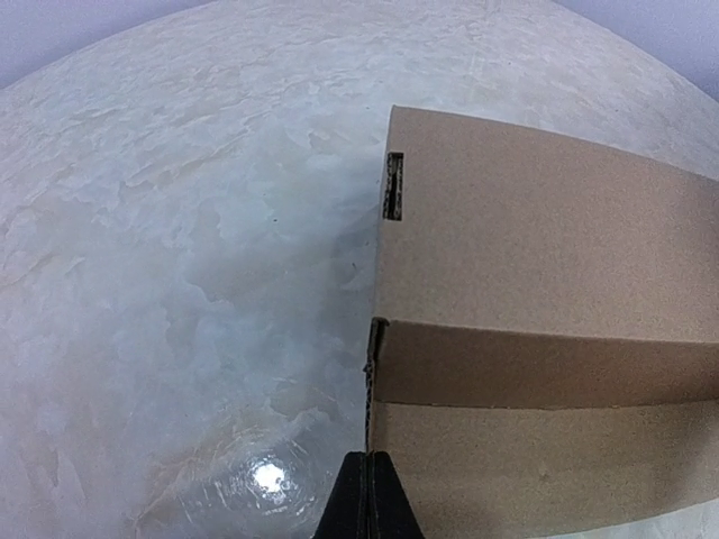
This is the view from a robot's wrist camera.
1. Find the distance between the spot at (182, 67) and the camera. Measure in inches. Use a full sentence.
The spot at (182, 67) appears at a camera distance of 10.7 inches.
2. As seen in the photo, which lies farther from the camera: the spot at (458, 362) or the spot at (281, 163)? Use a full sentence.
Of the spot at (458, 362) and the spot at (281, 163), the one with the larger depth is the spot at (281, 163).
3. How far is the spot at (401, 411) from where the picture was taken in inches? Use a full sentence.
The spot at (401, 411) sits 4.9 inches from the camera.
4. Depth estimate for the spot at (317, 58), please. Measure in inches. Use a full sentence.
The spot at (317, 58) sits 10.8 inches from the camera.
